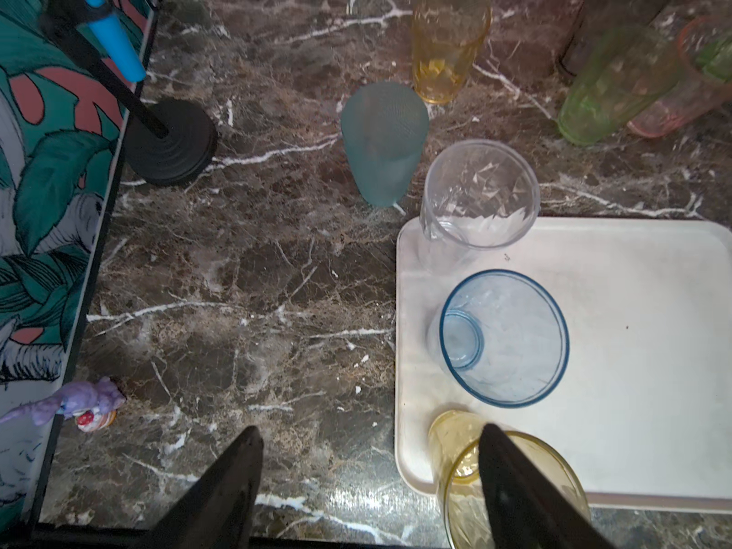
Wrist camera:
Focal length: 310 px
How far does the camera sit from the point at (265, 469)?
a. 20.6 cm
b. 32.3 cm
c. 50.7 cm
b
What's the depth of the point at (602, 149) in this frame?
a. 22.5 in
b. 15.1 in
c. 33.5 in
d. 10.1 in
b
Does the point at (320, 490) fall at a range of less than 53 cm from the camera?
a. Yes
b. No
a
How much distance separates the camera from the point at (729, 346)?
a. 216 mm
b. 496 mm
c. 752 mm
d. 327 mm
d
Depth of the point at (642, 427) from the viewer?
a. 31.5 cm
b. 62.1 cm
a
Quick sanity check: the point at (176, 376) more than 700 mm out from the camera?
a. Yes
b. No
b
